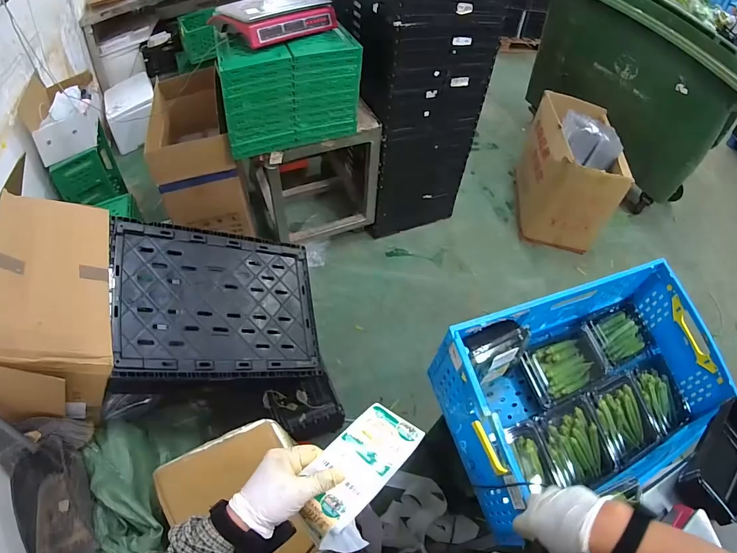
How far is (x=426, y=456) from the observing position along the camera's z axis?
1249mm

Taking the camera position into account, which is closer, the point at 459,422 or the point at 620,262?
the point at 459,422

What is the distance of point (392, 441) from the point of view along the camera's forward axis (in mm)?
405

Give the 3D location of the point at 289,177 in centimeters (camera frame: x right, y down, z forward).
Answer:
(-39.2, -49.0, 196.6)

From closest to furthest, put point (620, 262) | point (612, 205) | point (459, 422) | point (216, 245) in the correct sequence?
point (459, 422) → point (216, 245) → point (612, 205) → point (620, 262)

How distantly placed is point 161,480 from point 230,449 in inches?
6.66

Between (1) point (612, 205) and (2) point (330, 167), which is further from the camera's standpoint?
(2) point (330, 167)

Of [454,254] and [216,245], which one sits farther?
[454,254]

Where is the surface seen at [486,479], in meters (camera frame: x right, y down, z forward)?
(0.204, 0.353, 0.631)

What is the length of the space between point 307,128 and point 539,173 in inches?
41.61

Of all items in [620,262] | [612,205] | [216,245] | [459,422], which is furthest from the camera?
[620,262]

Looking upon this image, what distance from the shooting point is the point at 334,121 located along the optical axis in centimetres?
120.0

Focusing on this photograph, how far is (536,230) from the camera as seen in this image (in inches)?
68.31

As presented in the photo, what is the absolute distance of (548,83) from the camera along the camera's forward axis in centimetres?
199.9

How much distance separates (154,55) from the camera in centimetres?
210.9

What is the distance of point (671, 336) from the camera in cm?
80.3

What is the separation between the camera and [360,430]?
0.41m

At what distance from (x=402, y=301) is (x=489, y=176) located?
967 mm

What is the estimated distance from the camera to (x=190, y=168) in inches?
48.76

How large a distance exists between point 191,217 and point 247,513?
1.21m

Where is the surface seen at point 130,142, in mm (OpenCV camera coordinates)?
(-1397, -789, 2020)

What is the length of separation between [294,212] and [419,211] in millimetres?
551

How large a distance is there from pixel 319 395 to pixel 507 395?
2.088ft
